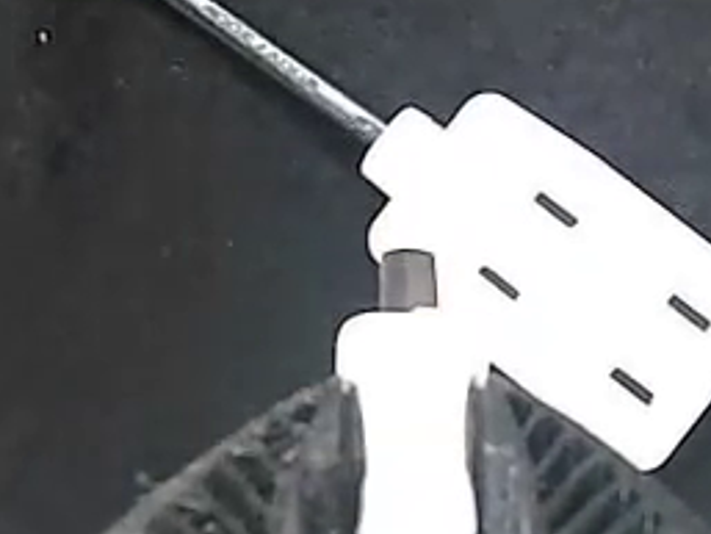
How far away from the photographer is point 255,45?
18.3cm

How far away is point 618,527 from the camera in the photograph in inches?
4.03

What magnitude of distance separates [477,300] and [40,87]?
71 mm

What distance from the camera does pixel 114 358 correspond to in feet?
0.60

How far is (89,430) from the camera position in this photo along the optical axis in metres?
0.18

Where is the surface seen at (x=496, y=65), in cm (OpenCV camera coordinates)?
(2.0, -2.9, 18.1)

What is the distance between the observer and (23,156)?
18.4cm

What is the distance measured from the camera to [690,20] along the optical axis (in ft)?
0.59

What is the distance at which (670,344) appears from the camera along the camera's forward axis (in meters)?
0.16

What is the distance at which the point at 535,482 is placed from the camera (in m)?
0.11

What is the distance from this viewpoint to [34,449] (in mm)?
183

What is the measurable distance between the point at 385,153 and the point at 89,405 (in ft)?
0.18

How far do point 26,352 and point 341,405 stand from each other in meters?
0.08

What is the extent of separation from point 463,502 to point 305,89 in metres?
0.08

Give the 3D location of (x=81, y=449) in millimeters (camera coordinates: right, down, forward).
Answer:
(-38, 26, 182)

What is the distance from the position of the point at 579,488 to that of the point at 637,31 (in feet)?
0.30

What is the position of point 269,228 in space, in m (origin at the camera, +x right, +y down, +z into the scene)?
(-0.012, -0.006, 0.182)
